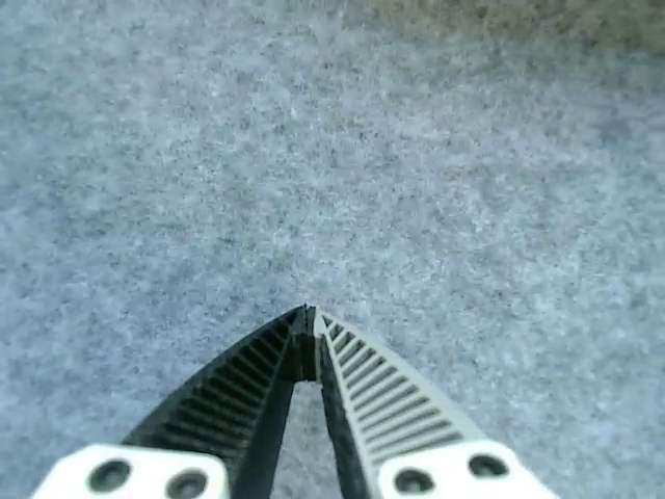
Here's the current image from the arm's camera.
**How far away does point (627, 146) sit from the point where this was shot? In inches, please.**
5.5in

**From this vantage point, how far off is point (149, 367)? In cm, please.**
13.0cm

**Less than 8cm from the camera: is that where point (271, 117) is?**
No

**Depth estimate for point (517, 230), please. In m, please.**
0.136m

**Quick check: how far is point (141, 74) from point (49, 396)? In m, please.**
0.094m

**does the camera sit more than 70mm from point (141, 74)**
Yes

